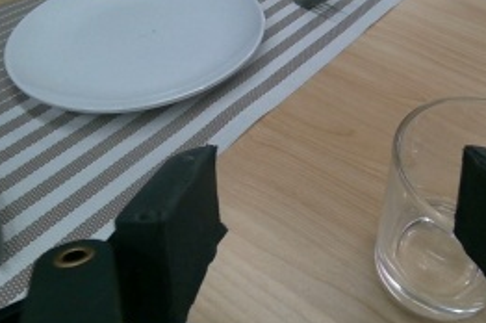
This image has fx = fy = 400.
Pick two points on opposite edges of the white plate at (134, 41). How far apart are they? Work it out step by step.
True size ≈ 19.6 cm
Edges: (5, 62), (263, 19)
Size in the image = √((263 − 5)² + (62 − 19)²) = 262 px
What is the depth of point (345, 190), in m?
0.246
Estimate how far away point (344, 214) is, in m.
0.235
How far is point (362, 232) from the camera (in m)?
0.226
